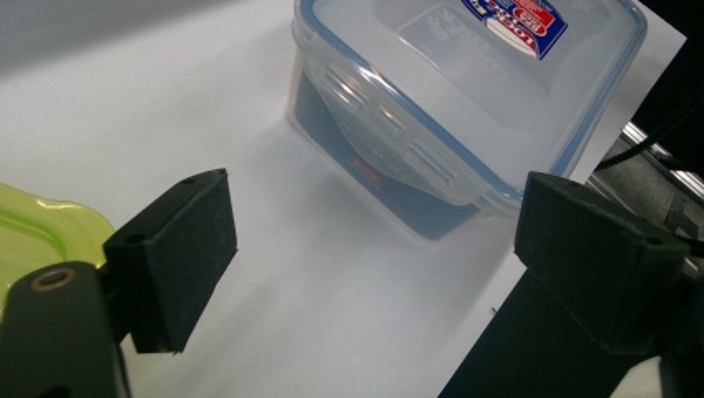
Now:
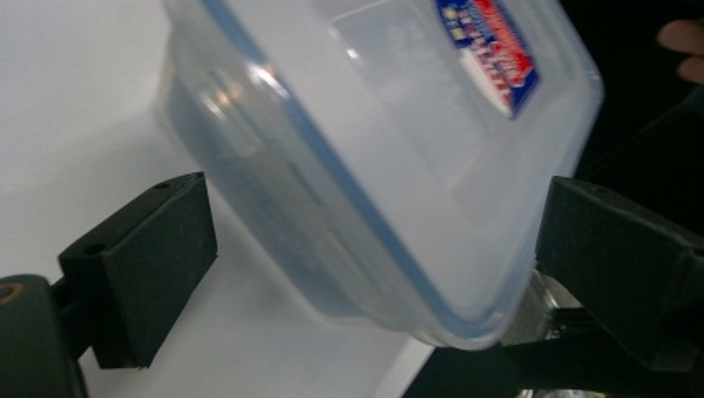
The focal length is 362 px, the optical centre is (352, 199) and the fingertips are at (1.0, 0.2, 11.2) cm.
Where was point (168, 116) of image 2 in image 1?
[296, 117]
